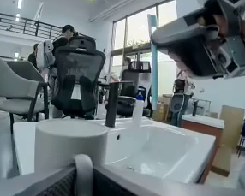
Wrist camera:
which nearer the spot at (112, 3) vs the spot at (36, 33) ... spot at (36, 33)
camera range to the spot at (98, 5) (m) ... 5.86
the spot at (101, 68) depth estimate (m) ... 1.36
